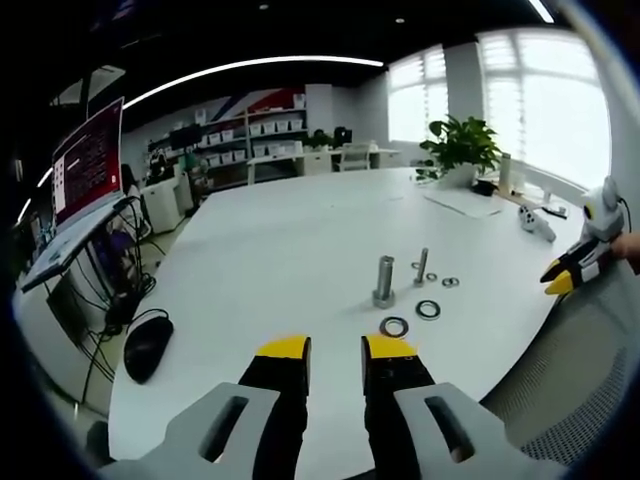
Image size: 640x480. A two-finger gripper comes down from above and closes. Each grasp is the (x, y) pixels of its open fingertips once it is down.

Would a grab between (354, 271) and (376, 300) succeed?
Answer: No

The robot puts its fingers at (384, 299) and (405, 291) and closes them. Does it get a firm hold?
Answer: No

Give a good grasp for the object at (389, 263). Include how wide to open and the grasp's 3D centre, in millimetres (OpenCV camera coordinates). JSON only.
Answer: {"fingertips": [[372, 286], [395, 271]], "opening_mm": 45, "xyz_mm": [67, 44, 259]}

